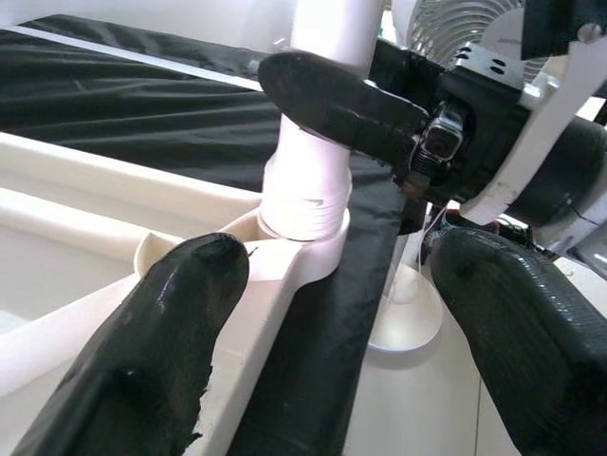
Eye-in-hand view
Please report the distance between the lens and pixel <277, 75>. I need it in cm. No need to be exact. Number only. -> 14
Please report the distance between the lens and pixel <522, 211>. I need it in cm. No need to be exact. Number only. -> 15
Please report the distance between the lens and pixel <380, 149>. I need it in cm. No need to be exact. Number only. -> 14
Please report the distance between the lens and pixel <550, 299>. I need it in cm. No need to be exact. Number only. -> 6
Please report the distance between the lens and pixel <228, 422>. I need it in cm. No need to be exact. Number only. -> 16
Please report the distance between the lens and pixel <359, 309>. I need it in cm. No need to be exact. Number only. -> 23
